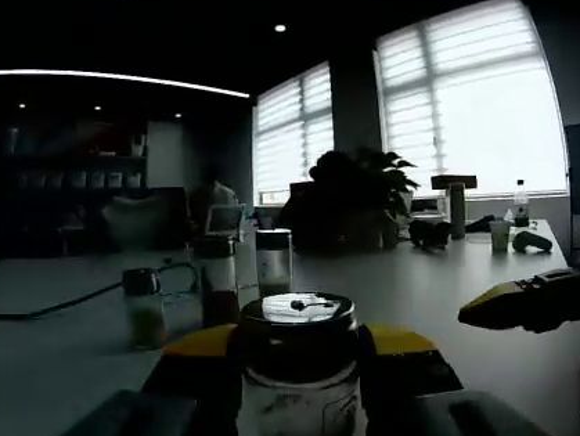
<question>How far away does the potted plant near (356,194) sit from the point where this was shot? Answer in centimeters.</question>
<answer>Close to 100.4 centimeters.</answer>
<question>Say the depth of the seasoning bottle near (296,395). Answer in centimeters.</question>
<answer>The depth is 9.3 centimeters.</answer>
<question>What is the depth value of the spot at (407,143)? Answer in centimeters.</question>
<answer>Roughly 247.3 centimeters from the viewpoint.</answer>
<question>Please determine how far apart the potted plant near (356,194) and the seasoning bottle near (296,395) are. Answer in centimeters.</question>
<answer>They're about 95.2 centimeters apart.</answer>
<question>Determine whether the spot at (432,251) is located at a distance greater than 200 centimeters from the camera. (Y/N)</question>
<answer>N.</answer>
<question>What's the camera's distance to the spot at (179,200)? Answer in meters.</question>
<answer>I'd estimate 1.146 meters.</answer>
